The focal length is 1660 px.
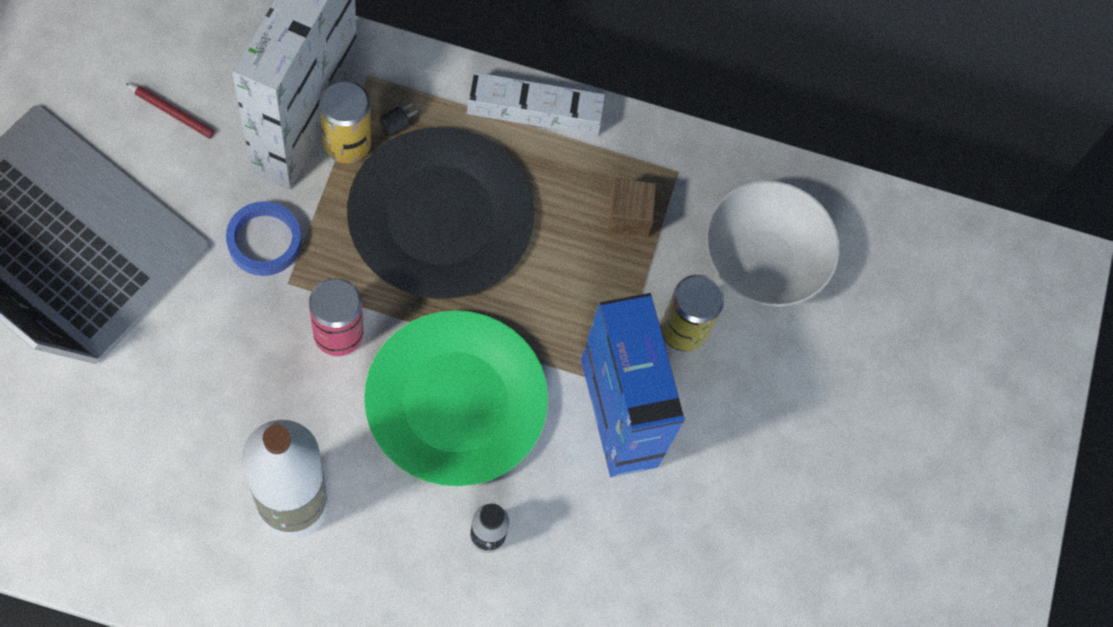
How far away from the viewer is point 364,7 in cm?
288.8

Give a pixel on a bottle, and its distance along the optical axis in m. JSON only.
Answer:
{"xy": [489, 527], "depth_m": 2.013}

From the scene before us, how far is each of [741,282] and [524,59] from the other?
2.664 ft

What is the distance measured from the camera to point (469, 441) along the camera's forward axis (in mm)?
2152

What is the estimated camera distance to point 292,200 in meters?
2.252

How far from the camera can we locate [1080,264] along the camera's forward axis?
91.53 inches

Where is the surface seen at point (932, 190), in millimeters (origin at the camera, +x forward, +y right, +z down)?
(2344, 531, -173)

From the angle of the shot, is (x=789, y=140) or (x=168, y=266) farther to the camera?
(x=789, y=140)

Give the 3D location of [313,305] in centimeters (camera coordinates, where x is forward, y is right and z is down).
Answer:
(207.4, -30.3, -1.0)

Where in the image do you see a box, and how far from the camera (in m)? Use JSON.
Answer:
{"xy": [292, 81], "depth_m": 2.040}

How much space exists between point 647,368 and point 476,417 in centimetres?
29.0

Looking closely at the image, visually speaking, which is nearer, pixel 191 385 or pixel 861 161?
pixel 191 385

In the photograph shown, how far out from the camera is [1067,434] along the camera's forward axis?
7.333ft

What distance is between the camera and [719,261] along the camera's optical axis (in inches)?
88.77

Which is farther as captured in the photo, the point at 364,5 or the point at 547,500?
the point at 364,5

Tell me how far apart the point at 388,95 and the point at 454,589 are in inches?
27.44

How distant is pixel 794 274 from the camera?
2.275m

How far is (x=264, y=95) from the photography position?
201.3 centimetres

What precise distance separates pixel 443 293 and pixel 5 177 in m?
0.604
